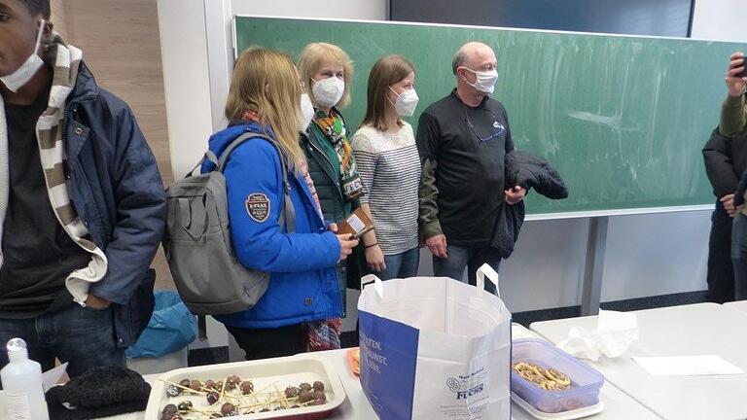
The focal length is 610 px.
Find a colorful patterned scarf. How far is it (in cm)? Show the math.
Position in the image: (342, 152)
Opposite edges: (321, 110), (357, 197)
Apparent span = √((357 - 321)² + (197 - 110)²) = 94 px
Physical span ≈ 33.5 cm
Depth = focal length · physical span / apparent span = 610 · 33.5 / 94 = 217.4 cm
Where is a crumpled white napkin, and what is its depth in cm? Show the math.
Position in the image: (603, 336)
Opposite edges: (563, 350), (637, 324)
Apparent span = √((637 - 563)² + (350 - 324)²) = 78 px
Physical span ≈ 21.0 cm
Depth = focal length · physical span / apparent span = 610 · 21.0 / 78 = 164.2 cm
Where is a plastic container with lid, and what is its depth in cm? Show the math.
Position in the image: (561, 364)
Opposite edges: (512, 355), (598, 401)
Apparent span = √((598 - 512)² + (401 - 355)²) = 98 px
Physical span ≈ 22.8 cm
Depth = focal length · physical span / apparent span = 610 · 22.8 / 98 = 141.9 cm
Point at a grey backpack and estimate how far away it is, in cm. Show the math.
Position in the image: (212, 240)
Opposite edges: (202, 332), (212, 153)
Apparent span = √((212 - 202)² + (332 - 153)²) = 179 px
Physical span ≈ 49.2 cm
Depth = focal length · physical span / apparent span = 610 · 49.2 / 179 = 167.7 cm
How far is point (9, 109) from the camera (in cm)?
153.5
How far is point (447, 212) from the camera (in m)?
2.63
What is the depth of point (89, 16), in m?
2.65
